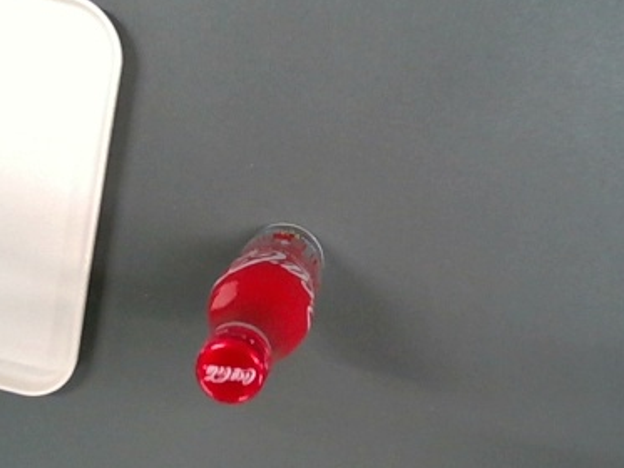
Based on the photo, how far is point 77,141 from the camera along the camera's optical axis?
41.8cm

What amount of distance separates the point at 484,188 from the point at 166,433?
280 mm

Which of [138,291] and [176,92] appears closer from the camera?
[176,92]

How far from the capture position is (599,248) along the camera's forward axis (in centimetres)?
41.6

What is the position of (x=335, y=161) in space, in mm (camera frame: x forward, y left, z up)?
(414, -15, 46)

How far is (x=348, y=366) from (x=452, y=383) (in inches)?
2.86

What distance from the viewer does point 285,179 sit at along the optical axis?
0.418 metres

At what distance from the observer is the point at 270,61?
40.5cm

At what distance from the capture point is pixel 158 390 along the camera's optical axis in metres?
0.452

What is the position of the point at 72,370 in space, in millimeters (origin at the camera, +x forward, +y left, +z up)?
(439, 165, -94)

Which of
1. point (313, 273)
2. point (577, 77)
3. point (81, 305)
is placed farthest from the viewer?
point (81, 305)

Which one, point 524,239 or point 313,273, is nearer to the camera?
point 313,273

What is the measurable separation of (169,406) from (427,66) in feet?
0.948

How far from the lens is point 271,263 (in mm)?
319

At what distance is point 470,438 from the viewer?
1.464 feet

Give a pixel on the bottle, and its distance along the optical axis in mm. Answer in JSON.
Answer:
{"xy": [261, 310], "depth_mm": 284}

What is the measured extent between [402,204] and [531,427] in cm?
18.3

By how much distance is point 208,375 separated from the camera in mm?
248
